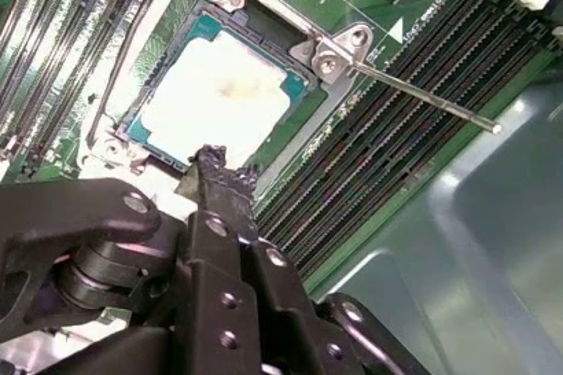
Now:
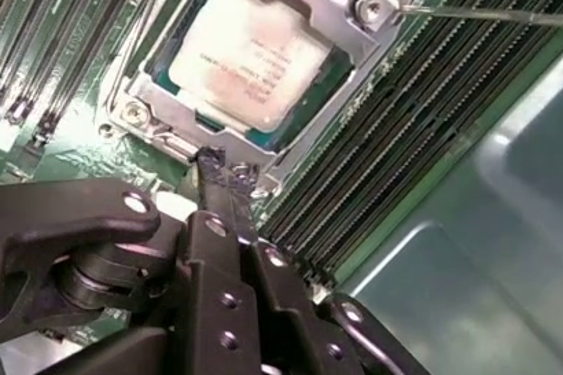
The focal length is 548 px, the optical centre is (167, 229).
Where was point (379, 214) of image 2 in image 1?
[339, 239]
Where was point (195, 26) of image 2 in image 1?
[166, 76]
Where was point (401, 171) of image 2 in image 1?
[359, 202]
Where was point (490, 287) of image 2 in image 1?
[420, 321]
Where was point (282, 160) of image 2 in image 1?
hidden
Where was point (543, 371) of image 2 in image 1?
out of view
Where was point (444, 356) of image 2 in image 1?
out of view
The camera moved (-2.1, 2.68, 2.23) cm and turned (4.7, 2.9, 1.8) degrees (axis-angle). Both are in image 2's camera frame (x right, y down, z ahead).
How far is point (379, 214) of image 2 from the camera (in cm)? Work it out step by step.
In image 1: (339, 239)
Lens distortion: small
With the camera's turn undone = (339, 239) rotated by (-4.7, -2.9, -1.8) degrees = (311, 279)
Disparity in x = 311 - 379 = -68 px
Pixels from centre = 311 - 167 = 144 px
Depth = (focal length * move right - pixels from centre * move ahead) / disparity = (548 * (-2.1) - 144 * 2.23) / (-68) = (-1150.8 - 321.12) / (-68) = -1471.92 / (-68) = 21.6 cm
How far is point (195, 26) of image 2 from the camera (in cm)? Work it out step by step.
In image 1: (166, 76)
Lens distortion: small
With the camera's turn undone = (166, 76) rotated by (-4.7, -2.9, -1.8) degrees = (134, 124)
Disparity in y = 124 - 26 = 98 px
Pixels from centre = 124 - 229 = -105 px
Depth = (focal length * move down - pixels from centre * move ahead) / disparity = (548 * 2.68 - (-105) * 2.23) / 98 = (1468.64 - (-234.15)) / 98 = 1702.79 / 98 = 17.4 cm
